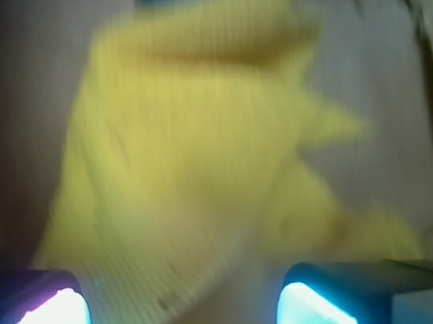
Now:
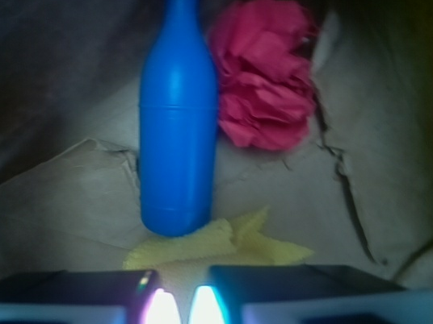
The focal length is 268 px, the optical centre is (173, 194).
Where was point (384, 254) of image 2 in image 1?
out of view
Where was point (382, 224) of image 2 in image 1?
out of view
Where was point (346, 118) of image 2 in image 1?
out of view
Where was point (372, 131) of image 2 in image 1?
out of view
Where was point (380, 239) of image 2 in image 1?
out of view
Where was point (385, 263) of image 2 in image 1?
out of view
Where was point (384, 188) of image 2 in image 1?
out of view
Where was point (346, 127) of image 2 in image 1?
out of view
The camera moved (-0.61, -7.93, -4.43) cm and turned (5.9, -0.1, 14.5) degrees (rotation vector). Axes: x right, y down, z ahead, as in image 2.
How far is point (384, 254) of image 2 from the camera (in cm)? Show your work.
Same point in image 1: out of view, so can't triangulate
Depth by eye ≈ 16.1 cm
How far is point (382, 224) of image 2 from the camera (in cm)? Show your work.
Same point in image 1: out of view, so can't triangulate
Depth by eye ≈ 15.7 cm
